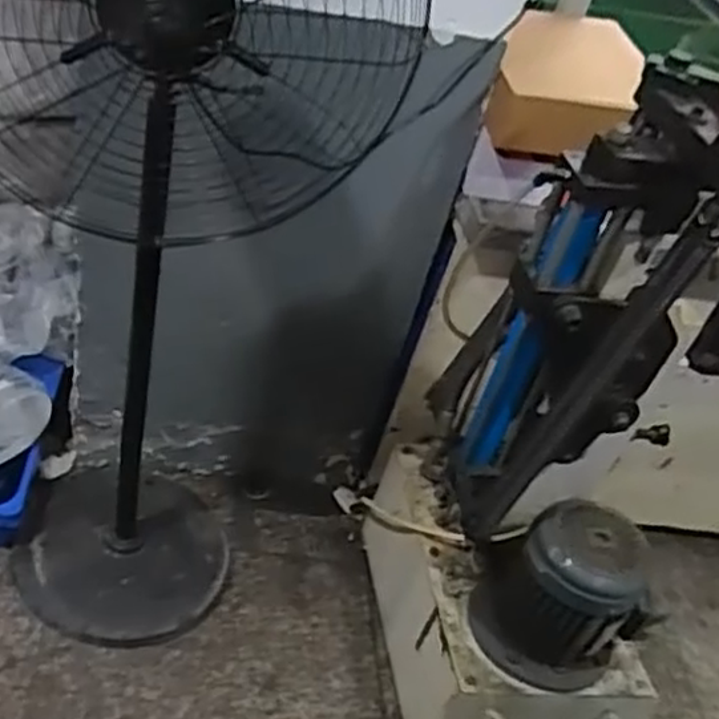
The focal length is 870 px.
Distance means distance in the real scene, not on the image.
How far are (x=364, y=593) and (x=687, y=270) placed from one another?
0.911 meters

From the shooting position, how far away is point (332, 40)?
101.2 cm

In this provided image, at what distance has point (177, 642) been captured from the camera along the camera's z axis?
4.870 feet

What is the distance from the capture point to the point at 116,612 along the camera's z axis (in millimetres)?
1491

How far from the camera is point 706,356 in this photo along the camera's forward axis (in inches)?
50.03

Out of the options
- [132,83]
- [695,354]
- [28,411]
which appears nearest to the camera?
[132,83]

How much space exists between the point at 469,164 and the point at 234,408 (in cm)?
66.0

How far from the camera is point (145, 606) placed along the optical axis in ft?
4.954

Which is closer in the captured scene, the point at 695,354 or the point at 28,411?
the point at 695,354

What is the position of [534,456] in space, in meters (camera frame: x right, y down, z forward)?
(0.248, 0.148, 1.324)

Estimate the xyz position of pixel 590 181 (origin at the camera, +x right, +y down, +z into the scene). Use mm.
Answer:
(251, -196, 1055)

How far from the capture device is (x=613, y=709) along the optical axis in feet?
4.417

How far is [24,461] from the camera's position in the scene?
60.13 inches

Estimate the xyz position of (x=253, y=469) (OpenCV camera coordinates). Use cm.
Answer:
(-23.1, 23.7, 181.4)

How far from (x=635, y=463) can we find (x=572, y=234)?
33.15 inches

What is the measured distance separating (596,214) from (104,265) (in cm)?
91.4

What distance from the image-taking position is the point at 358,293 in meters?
1.649

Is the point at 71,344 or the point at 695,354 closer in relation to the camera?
the point at 695,354

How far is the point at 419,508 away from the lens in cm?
153.8

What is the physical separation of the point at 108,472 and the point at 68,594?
1.024ft

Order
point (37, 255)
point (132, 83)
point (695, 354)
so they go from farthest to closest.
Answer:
point (37, 255), point (695, 354), point (132, 83)

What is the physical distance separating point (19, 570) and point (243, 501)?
0.491m
